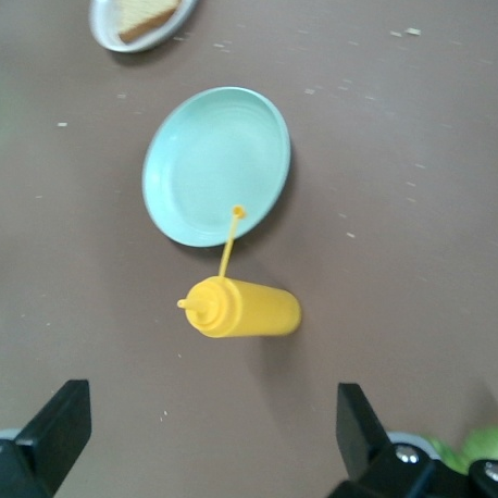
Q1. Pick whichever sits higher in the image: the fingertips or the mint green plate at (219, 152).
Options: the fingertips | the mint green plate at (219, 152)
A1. the mint green plate at (219, 152)

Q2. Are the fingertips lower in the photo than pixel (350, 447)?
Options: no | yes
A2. no

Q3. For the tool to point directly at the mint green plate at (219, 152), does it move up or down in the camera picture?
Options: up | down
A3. up

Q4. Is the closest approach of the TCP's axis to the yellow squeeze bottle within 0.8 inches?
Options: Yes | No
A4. Yes

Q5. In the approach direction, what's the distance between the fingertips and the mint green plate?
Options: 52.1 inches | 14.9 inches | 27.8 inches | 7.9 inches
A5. 14.9 inches

